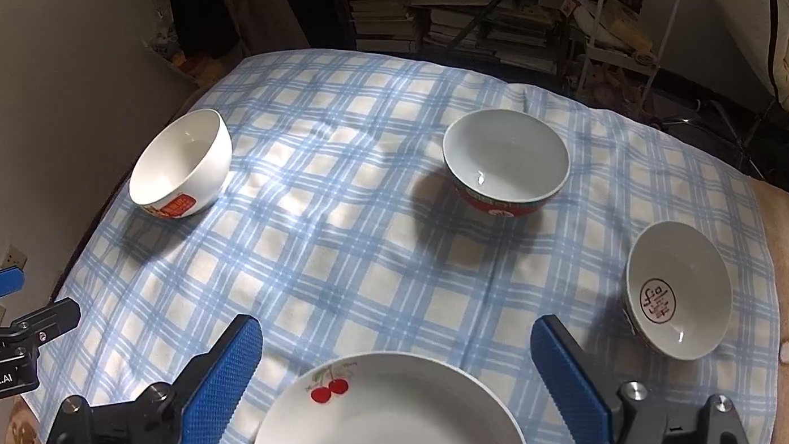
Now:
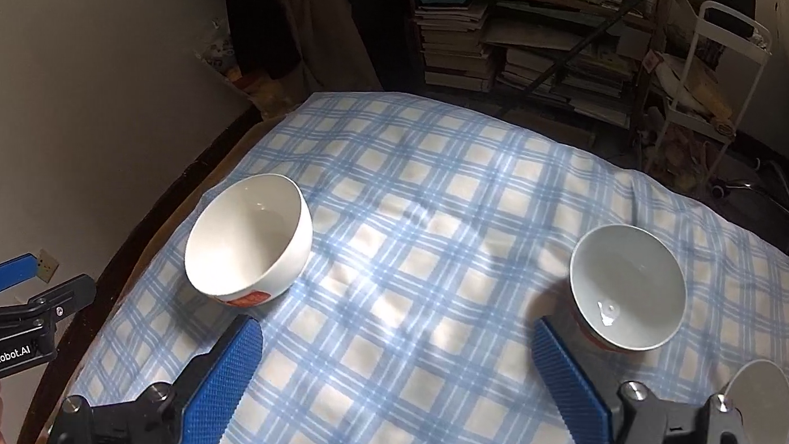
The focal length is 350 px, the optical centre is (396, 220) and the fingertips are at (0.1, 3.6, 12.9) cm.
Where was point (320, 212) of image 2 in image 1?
[241, 139]
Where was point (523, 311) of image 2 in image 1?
[410, 189]
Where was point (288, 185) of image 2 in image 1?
[213, 114]
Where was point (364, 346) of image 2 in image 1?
[273, 234]
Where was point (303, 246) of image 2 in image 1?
[223, 158]
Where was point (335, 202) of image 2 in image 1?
[254, 131]
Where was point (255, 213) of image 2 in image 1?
[187, 145]
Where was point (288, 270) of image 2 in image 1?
[209, 178]
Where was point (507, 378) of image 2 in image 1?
[396, 245]
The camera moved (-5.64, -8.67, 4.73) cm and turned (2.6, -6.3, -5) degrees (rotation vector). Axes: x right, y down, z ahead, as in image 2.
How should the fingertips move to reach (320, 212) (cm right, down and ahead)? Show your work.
Match in image 1: (241, 139)
Lens distortion: too large to triangulate
Depth ≈ 37.0 cm
Right of the camera ≈ -8.2 cm
Down from the camera ≈ -0.9 cm
From the fingertips = (right, down, depth) - fingertips = (-8.2, -0.9, 37.0) - (0.1, 3.6, 12.9) = (-8.3, -4.5, 24.1) cm
Would the fingertips close on that exact spot? no
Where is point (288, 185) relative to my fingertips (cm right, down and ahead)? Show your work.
Match in image 1: (213, 114)
Lens distortion: too large to triangulate
Depth ≈ 32.4 cm
Right of the camera ≈ -10.4 cm
Down from the camera ≈ -3.4 cm
From the fingertips = (right, down, depth) - fingertips = (-10.4, -3.4, 32.4) - (0.1, 3.6, 12.9) = (-10.5, -7.0, 19.5) cm
Would the fingertips close on that exact spot? no
